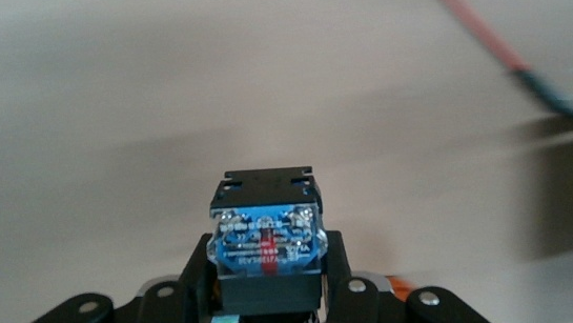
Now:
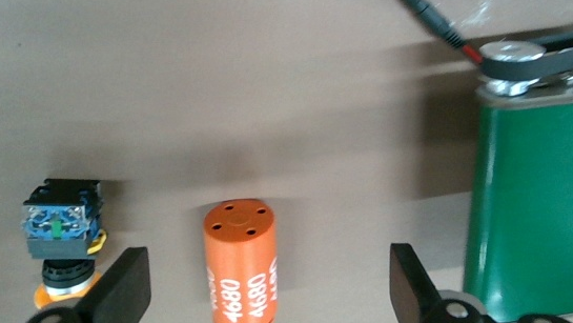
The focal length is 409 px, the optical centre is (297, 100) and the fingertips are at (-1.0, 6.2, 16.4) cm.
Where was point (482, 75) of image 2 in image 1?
out of view
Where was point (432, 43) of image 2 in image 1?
[549, 118]
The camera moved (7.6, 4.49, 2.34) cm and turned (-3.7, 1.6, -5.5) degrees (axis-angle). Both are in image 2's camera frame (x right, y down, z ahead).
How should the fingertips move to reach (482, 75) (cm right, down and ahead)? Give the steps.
Match in image 1: out of view, so can't triangulate
Estimated depth: about 20.3 cm
Right of the camera = (x - centre x) * depth / focal length = (482 - 297) * 20.3 / 409 = 9.2 cm
Down from the camera = (y - centre y) * depth / focal length = (75 - 100) * 20.3 / 409 = -1.2 cm
From the fingertips = (right, down, depth) - fingertips = (9.2, -1.2, 20.3) - (-1.0, 6.2, 16.4) = (10.2, -7.4, 3.9) cm
Between the fingers? no
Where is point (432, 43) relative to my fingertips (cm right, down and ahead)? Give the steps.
Match in image 1: (549, 118)
Lens distortion: small
Corrected for the turn = (549, 118) rotated by (3.7, -1.6, 5.5) degrees = (531, 115)
Shift in x = 531 - 432 = 99 px
Pixels from centre = 531 - 297 = 234 px
Depth = (focal length * move right - pixels from centre * move ahead) / shift = (409 * 7.6 - 234 * 2.34) / 99 = (3108.4 - 547.56) / 99 = 2560.84 / 99 = 25.9 cm
Right of the camera = (x - centre x) * depth / focal length = (432 - 297) * 25.9 / 409 = 8.5 cm
Down from the camera = (y - centre y) * depth / focal length = (43 - 100) * 25.9 / 409 = -3.6 cm
From the fingertips = (right, down, depth) - fingertips = (8.5, -3.6, 25.9) - (-1.0, 6.2, 16.4) = (9.5, -9.8, 9.5) cm
Between the fingers? no
